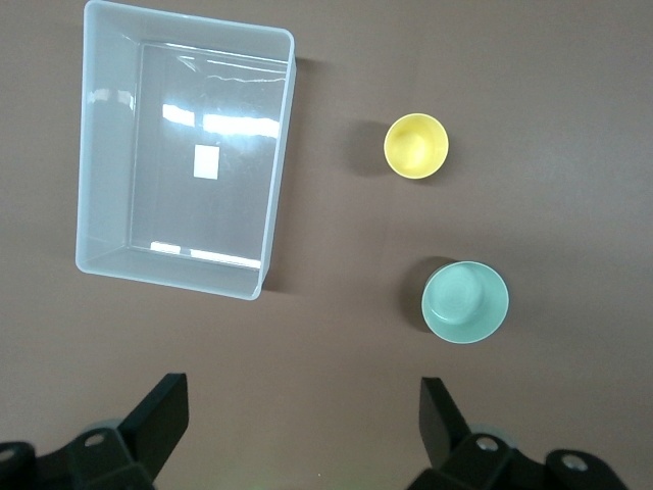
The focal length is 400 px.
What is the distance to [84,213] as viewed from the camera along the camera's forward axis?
1.637 feet

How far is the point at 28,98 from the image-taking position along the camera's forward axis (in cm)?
56.2

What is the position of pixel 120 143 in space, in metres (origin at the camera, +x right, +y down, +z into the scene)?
(-0.291, -0.148, 0.548)

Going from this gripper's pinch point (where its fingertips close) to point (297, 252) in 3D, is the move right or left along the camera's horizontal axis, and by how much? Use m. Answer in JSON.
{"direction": "left", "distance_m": 0.038}

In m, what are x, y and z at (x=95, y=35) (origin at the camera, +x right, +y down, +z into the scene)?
(-0.278, -0.254, 0.464)

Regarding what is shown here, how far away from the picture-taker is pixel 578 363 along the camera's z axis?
0.60 meters

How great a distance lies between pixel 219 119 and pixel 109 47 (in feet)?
0.51

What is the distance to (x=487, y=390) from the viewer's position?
2.027ft

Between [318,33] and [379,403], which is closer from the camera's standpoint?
[318,33]

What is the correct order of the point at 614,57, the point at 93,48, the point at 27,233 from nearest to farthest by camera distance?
1. the point at 93,48
2. the point at 614,57
3. the point at 27,233

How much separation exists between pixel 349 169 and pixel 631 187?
39.8cm

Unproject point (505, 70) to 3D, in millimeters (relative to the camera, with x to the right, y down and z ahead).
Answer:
(238, -241, 531)

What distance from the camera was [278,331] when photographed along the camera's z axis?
613mm

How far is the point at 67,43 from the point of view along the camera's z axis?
546 mm

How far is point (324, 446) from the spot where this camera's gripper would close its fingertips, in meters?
0.55

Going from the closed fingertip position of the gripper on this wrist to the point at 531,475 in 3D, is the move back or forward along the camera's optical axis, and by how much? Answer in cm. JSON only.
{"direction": "back", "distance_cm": 6.5}

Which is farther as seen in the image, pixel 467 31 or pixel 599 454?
pixel 599 454

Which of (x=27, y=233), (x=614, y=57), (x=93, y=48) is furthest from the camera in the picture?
(x=27, y=233)

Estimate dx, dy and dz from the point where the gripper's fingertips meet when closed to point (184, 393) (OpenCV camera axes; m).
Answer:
(-0.044, -0.008, -0.017)

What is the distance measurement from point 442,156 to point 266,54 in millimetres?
268

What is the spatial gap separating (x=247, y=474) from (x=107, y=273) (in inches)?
16.15

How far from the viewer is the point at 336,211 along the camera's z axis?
575mm

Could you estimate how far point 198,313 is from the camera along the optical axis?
61.3 centimetres

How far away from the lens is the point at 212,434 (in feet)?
2.14

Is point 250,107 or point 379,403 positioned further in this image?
point 379,403

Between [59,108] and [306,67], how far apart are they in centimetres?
36.0

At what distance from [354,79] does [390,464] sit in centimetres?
60.3
